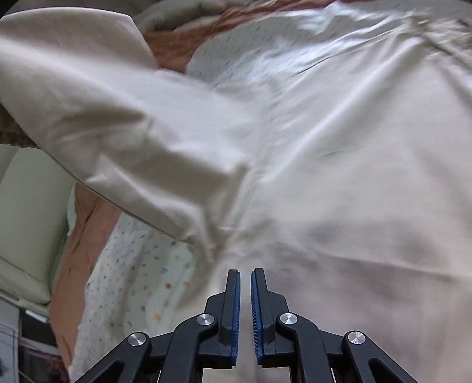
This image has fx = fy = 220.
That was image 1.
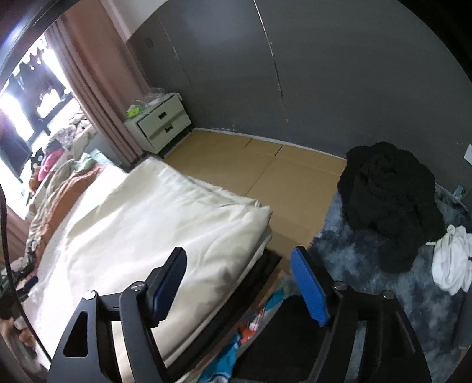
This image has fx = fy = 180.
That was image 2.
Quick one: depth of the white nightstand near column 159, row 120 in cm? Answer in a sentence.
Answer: The white nightstand near column 159, row 120 sits 123.7 centimeters from the camera.
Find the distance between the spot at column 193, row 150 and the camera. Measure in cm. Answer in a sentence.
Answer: Along the camera's viewing axis, the spot at column 193, row 150 is 136.8 centimeters out.
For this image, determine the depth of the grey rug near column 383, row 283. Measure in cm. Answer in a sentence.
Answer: The camera is separated from the grey rug near column 383, row 283 by 46.8 centimeters.
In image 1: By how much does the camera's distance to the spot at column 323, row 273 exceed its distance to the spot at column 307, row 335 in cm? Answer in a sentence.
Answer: The depth of the spot at column 323, row 273 exceeds that of the spot at column 307, row 335 by 6.5 centimeters.
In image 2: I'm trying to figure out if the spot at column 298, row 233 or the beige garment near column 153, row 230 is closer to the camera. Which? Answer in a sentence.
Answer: Of the spot at column 298, row 233 and the beige garment near column 153, row 230, the camera is closer to the beige garment near column 153, row 230.
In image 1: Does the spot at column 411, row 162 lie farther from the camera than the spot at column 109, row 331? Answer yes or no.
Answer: no
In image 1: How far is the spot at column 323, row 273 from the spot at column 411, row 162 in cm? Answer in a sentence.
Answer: The straight-line distance between the spot at column 323, row 273 and the spot at column 411, row 162 is 11.4 centimeters.
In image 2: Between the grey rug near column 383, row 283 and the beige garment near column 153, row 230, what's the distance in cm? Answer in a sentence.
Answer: A string stretched from the grey rug near column 383, row 283 to the beige garment near column 153, row 230 would measure 75.1 centimeters.
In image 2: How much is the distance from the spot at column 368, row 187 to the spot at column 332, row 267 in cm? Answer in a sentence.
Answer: A string stretched from the spot at column 368, row 187 to the spot at column 332, row 267 would measure 33.8 centimeters.
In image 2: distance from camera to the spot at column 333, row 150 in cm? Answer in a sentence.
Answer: The spot at column 333, row 150 has a depth from the camera of 89.6 centimeters.
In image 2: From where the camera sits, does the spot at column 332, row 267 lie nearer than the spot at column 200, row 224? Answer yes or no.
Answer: no
